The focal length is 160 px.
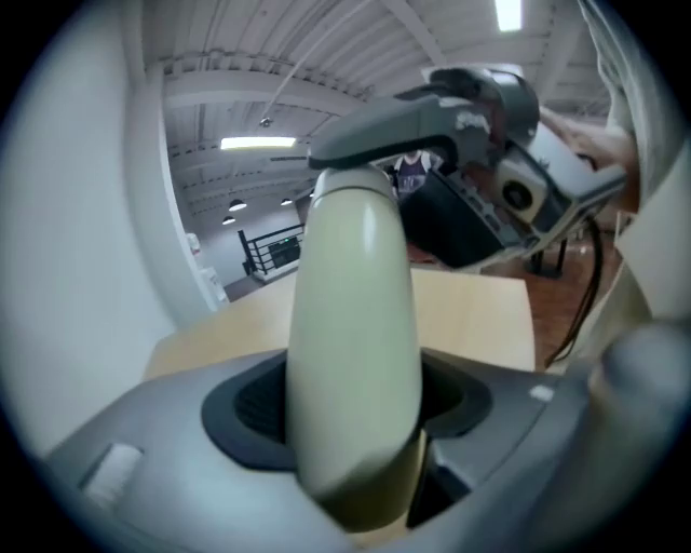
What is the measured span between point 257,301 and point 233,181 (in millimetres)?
4890

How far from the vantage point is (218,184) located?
135.35 inches

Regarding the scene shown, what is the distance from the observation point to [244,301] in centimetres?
69.2

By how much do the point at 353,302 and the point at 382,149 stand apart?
8.1 centimetres

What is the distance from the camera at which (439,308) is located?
377 mm

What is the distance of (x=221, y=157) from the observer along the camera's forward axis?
2293 mm

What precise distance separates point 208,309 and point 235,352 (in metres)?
0.939

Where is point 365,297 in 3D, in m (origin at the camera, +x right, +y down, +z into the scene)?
(0.007, 0.011, 0.062)

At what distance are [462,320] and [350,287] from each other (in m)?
0.382

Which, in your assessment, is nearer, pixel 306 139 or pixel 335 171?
pixel 335 171

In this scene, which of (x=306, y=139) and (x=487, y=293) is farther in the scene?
(x=306, y=139)

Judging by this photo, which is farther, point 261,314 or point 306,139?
point 306,139

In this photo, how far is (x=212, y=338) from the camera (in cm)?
44.4

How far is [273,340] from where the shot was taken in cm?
40.2

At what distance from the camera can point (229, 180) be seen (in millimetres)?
3623

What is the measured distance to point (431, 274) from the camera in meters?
0.533

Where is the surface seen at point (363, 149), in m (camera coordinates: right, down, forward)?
(0.009, -0.065, 0.076)

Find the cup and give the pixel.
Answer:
(352, 313)
